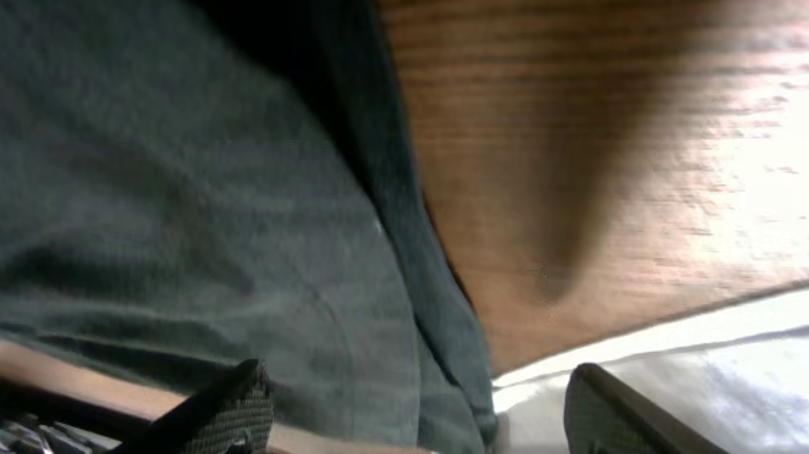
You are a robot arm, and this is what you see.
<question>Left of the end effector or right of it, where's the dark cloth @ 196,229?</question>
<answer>left</answer>
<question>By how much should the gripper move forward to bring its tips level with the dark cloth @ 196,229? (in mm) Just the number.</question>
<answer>29</answer>
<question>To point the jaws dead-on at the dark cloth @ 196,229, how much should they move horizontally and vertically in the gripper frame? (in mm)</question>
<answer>left: 54, then up: 20</answer>
